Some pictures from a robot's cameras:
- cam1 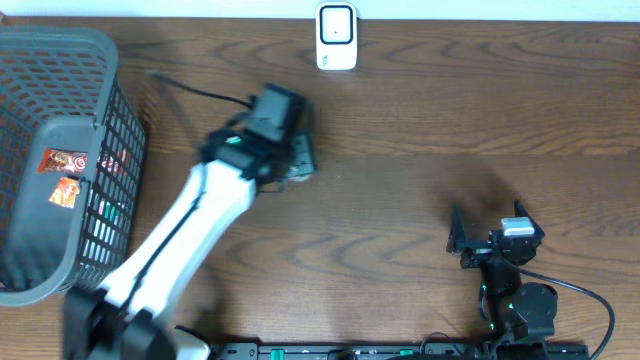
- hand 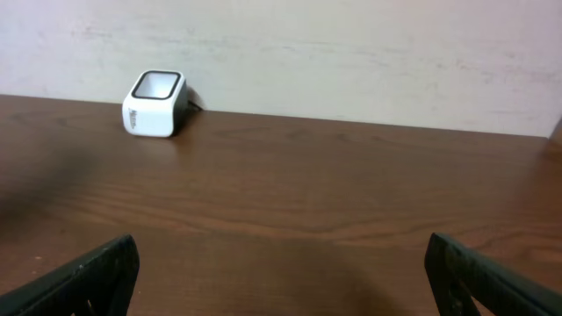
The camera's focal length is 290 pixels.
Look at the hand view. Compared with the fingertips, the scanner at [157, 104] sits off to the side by 20.2 cm to the left.
